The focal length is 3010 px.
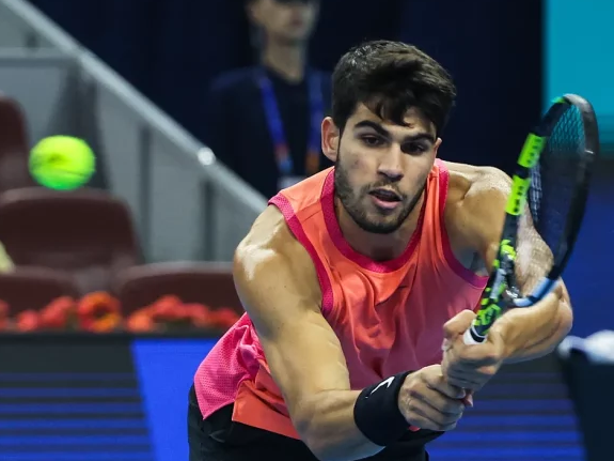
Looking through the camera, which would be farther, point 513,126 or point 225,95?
point 513,126

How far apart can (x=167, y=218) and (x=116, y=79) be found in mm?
1298

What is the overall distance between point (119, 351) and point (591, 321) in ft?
25.1

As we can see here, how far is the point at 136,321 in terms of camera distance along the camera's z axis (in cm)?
1145

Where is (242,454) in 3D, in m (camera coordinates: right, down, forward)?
(-0.17, 0.59, 7.91)

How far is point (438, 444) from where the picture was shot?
1045 centimetres

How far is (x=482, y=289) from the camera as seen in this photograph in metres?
7.35

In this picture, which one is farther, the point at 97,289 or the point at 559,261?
the point at 97,289

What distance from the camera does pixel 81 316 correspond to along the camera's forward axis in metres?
11.5

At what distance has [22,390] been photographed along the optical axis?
10.4m

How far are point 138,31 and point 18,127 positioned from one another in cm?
393

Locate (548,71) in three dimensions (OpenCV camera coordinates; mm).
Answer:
(1404, -926, 17496)

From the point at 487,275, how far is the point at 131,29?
1245 centimetres

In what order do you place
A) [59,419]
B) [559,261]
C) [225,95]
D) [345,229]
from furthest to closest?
[225,95] > [59,419] > [345,229] > [559,261]

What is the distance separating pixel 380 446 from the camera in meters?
6.44

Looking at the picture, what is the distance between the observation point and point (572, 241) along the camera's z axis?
19.0 ft

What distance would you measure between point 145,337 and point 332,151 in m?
3.39

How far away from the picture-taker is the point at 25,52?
57.4 ft

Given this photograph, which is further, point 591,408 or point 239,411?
point 591,408

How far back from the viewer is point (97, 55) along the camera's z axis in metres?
19.7

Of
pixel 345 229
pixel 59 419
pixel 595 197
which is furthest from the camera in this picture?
pixel 595 197

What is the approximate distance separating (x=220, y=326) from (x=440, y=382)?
5438mm

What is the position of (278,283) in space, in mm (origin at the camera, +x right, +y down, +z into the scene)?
(-67, 124, 6972)
